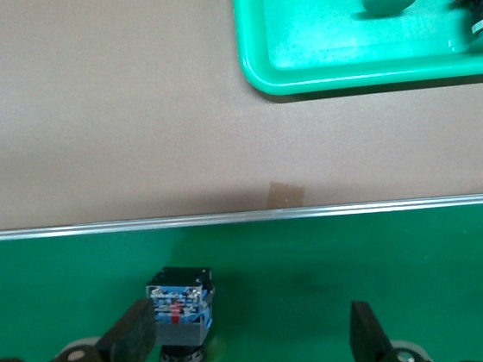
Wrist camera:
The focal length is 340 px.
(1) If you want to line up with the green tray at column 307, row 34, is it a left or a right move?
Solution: right
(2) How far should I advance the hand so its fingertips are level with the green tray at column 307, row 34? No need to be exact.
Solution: 0.12 m
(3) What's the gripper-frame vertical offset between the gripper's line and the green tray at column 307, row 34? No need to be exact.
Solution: up 0.17 m
